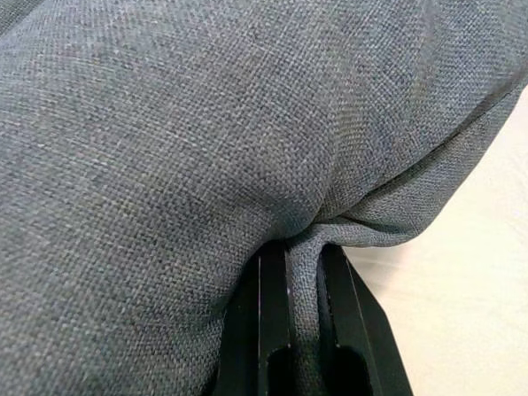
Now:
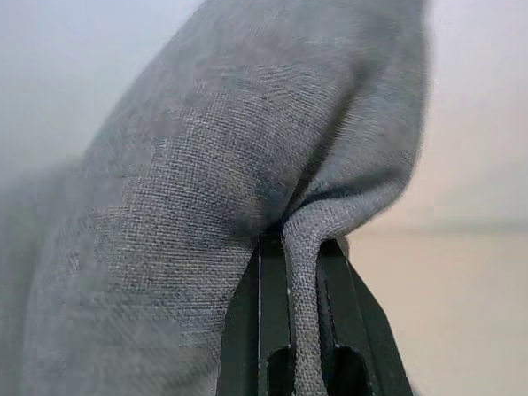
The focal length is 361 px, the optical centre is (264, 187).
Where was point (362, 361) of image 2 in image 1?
on the gripper
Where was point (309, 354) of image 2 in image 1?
moved
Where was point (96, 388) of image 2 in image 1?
out of view
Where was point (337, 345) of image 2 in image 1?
on the gripper
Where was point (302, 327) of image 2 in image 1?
moved
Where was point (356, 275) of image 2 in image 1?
on the gripper
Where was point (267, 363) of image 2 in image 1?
on the gripper
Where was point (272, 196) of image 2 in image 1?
moved
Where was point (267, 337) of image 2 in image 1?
on the gripper
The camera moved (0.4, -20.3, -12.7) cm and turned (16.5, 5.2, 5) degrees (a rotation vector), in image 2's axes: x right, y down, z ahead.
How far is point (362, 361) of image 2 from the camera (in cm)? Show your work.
Match in image 1: it moves with the camera, so can't triangulate
Depth by eye ≈ 6.4 cm
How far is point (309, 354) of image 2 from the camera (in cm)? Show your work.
Match in image 1: it moved, so can't triangulate
Depth by eye ≈ 7.4 cm
